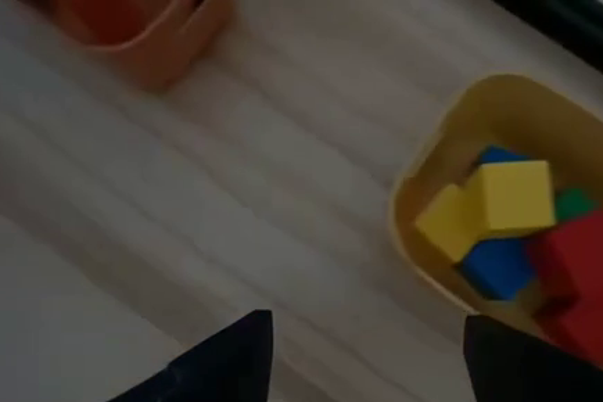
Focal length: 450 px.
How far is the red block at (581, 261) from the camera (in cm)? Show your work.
Real size ≈ 3.3 cm
Endpoints: (565, 222), (594, 290)
Apparent size = √((594 - 565)² + (290 - 222)²) = 74 px
Distance from the camera = focal length · real size / apparent size = 450 · 3.3 / 74 = 20.1 cm
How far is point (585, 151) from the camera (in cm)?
22.0
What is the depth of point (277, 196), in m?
0.263
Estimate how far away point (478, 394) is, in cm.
9.8
